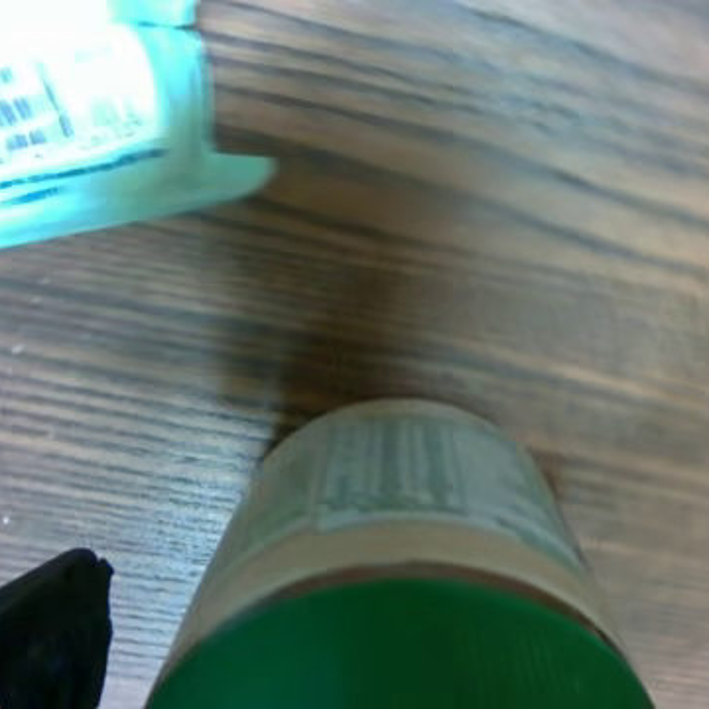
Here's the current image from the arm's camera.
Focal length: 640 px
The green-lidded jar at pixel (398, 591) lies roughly 0.03 metres from the fingertips.
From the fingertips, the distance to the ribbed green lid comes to 0.03 metres.
